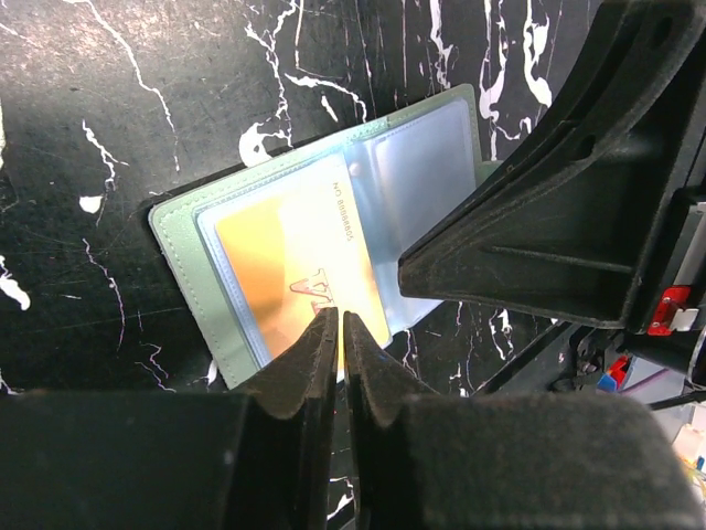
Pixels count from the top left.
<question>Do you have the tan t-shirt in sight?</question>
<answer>no</answer>
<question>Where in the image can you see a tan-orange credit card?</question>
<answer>(276, 254)</answer>
